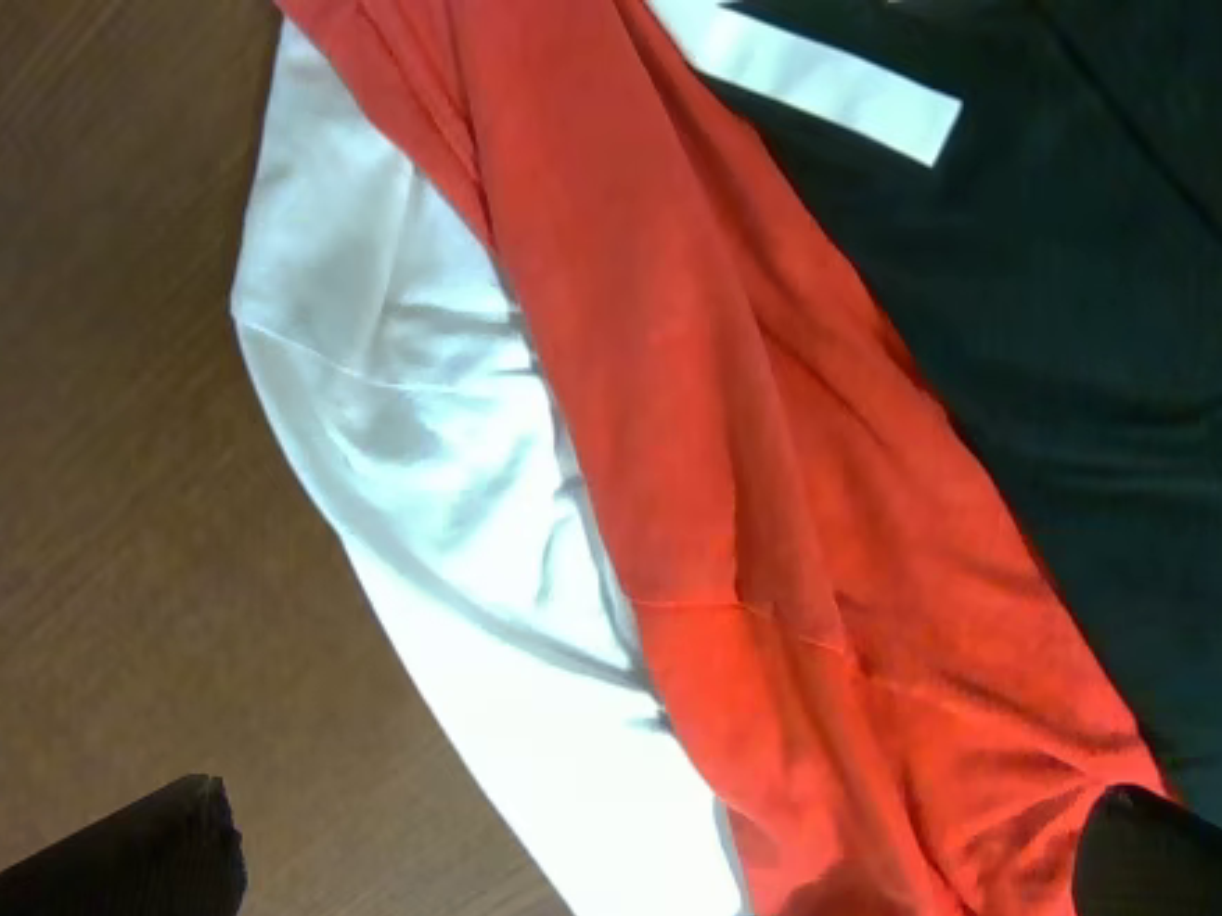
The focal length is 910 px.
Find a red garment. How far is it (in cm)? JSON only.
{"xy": [903, 722], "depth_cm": 22.7}
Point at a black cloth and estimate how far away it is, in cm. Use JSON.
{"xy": [1206, 268], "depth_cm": 19.9}
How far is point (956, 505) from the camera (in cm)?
21.9
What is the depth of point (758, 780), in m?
0.231
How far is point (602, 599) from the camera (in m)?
0.241
